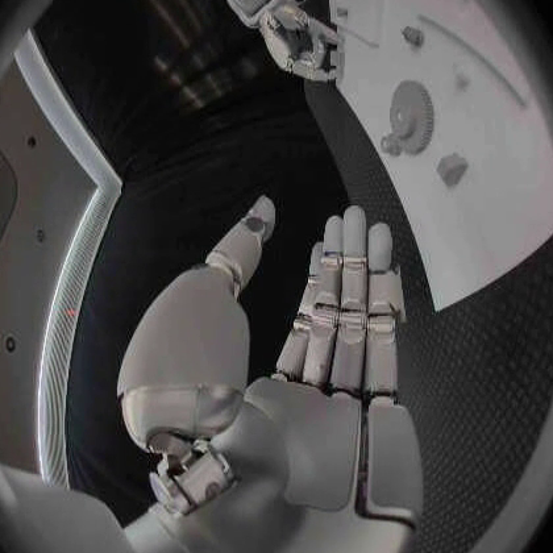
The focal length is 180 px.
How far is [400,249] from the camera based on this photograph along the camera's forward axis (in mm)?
221

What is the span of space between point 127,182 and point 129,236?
0.854m

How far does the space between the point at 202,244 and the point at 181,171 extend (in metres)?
0.748

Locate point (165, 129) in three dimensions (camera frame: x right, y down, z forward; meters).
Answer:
(-0.970, -1.051, 1.200)

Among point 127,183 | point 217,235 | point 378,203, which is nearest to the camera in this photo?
point 378,203

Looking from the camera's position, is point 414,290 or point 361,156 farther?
point 361,156

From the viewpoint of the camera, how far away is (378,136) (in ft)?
0.700

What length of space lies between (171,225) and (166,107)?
33.89 inches

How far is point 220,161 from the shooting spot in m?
1.176

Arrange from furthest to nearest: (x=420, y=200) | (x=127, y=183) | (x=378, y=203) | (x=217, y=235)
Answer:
(x=127, y=183)
(x=217, y=235)
(x=378, y=203)
(x=420, y=200)

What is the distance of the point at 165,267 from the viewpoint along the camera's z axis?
0.921 m

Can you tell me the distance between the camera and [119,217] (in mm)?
1267

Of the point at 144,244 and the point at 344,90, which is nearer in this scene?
the point at 344,90

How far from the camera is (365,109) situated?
0.225 m

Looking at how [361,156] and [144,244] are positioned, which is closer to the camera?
[361,156]

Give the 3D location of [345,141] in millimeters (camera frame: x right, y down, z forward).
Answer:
(162, -249, 356)

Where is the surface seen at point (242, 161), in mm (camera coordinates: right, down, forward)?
(-222, -628, 1115)

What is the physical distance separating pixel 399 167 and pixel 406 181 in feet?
0.059

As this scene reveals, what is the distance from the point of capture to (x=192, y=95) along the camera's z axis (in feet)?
3.398

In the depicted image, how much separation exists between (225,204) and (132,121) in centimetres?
117.2

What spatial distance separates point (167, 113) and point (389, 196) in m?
1.689

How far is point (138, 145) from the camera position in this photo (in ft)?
3.978

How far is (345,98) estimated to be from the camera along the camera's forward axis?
28.0cm
